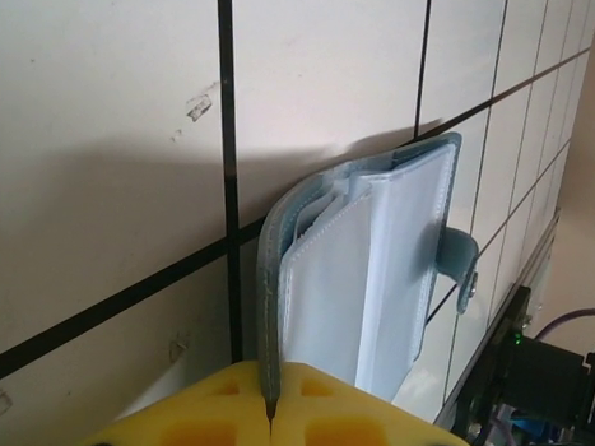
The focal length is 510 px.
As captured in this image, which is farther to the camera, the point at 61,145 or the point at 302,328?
the point at 302,328

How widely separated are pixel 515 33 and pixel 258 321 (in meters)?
0.25

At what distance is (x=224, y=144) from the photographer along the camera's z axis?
0.10 meters

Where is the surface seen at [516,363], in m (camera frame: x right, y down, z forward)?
(0.181, 0.116, 0.432)

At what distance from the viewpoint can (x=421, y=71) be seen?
0.17 meters

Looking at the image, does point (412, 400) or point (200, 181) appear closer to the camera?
point (200, 181)

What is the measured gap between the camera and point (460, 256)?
0.649ft

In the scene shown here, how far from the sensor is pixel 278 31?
0.338 ft

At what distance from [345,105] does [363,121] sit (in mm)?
13

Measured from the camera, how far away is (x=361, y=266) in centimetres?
13.9

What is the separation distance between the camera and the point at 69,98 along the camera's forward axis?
0.223ft

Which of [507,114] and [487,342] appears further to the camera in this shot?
[487,342]

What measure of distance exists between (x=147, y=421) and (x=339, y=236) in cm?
6.5

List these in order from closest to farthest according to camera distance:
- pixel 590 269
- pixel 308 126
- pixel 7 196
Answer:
pixel 7 196 → pixel 308 126 → pixel 590 269

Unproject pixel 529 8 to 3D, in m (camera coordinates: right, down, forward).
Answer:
(0.129, -0.120, 0.284)

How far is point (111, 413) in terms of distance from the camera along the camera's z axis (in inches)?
3.53

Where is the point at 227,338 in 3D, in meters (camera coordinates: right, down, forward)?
(-0.016, 0.026, 0.115)

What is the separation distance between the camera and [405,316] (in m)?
0.19

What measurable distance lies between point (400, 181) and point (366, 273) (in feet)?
0.09

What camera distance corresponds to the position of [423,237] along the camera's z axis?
182mm

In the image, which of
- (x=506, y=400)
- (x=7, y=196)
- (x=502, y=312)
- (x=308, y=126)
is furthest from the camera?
(x=502, y=312)

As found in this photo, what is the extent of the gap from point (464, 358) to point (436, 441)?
1.067 ft
